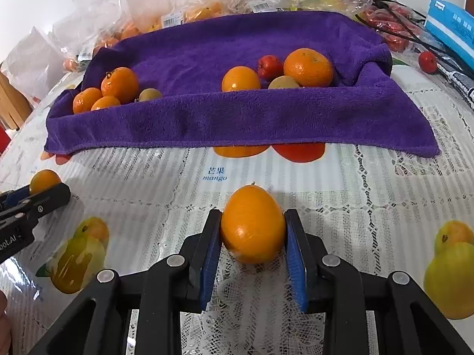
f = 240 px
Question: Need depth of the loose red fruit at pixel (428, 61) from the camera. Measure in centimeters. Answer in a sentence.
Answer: The camera is separated from the loose red fruit at pixel (428, 61) by 20.5 cm.

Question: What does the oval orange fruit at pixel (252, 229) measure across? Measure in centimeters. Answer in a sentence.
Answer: From the image, the width of the oval orange fruit at pixel (252, 229) is estimated at 3.0 cm.

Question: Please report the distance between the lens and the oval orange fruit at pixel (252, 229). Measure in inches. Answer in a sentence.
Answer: The z-distance from the camera to the oval orange fruit at pixel (252, 229) is 3.9 in.

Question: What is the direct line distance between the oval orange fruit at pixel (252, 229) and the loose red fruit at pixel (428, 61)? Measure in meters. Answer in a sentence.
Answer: The distance from the oval orange fruit at pixel (252, 229) to the loose red fruit at pixel (428, 61) is 0.276 m.

